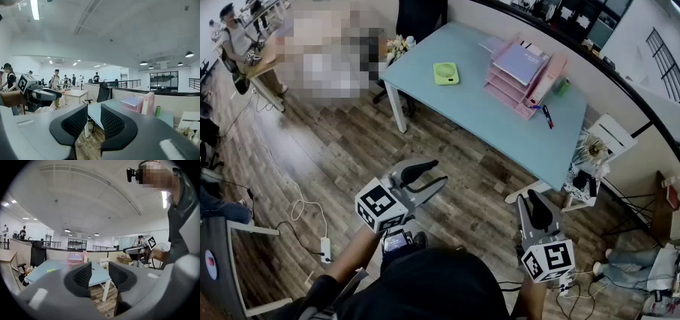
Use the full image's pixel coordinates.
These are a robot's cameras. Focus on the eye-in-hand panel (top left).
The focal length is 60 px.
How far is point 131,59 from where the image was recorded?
4.665 m

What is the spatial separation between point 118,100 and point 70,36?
3169 mm

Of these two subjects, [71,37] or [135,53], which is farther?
[135,53]

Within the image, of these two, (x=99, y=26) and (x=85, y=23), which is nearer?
(x=85, y=23)

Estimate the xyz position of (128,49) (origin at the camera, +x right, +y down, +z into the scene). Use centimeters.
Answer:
(205.8, -214.3, 393.4)

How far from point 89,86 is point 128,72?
4238 mm

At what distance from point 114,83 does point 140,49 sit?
10.344ft

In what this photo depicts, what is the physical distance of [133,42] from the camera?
3.144 meters

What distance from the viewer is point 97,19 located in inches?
68.87

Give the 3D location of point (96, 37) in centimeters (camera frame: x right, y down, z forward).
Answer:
(-16.1, -233.2, 289.4)

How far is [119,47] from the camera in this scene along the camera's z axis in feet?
12.250

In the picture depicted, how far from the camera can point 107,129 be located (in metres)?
0.090

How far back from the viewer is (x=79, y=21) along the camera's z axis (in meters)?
1.570

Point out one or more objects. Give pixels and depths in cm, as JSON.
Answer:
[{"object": "organizer", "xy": [132, 103], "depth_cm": 59.2}]

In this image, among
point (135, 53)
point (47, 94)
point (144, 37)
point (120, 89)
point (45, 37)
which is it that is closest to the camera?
point (47, 94)

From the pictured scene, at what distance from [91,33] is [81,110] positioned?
3.430m

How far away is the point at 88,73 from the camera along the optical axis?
5889 millimetres

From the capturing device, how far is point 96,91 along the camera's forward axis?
2.025m
